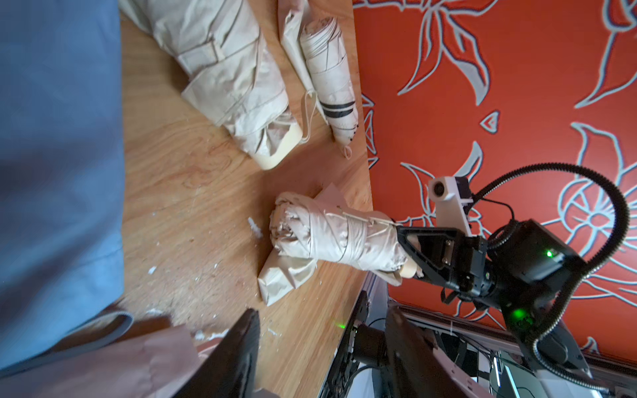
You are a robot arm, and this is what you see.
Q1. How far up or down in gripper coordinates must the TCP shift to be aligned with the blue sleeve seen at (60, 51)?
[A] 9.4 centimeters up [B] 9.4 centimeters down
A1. A

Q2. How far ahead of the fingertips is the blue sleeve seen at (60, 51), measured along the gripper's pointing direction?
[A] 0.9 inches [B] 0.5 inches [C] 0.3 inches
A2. A

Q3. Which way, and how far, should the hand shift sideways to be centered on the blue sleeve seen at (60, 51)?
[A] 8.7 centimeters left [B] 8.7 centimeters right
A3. A

